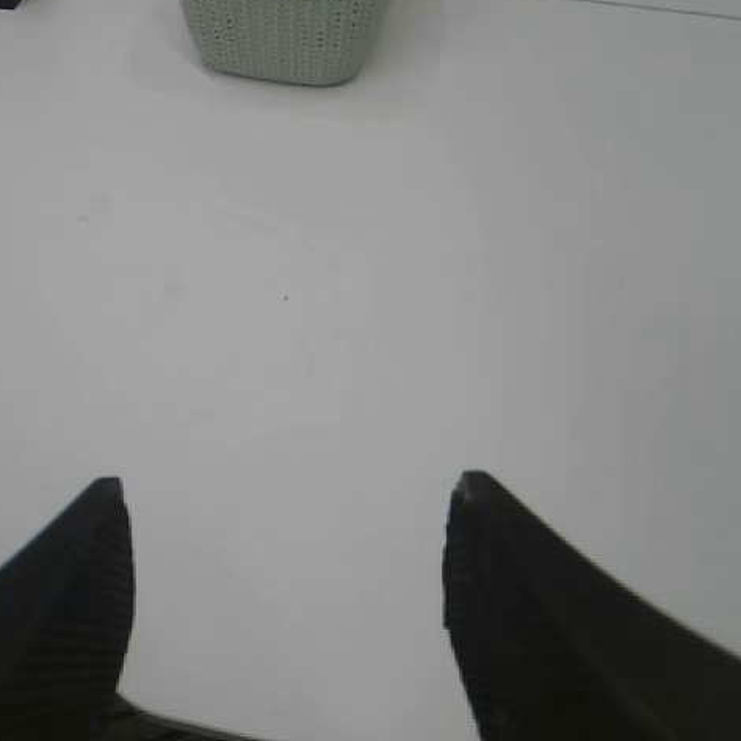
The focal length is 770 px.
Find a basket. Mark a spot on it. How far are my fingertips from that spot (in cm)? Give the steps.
Where the fingertips would meet: pixel (285, 496), depth ≈ 12.1 cm
Basket: pixel (282, 25), depth ≈ 51.5 cm
Ahead = object depth - fingertip depth = 51.5 - 12.1 = 39.4 cm
Right of the fingertips ≈ -0.5 cm
Down from the fingertips ≈ -23.1 cm
Total distance = √(ahead² + right² + down²) = √(39.4² + (-0.5)² + (-23.1)²) = 45.7 cm
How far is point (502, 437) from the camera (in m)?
0.384
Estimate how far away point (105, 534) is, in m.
0.100
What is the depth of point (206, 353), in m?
0.414
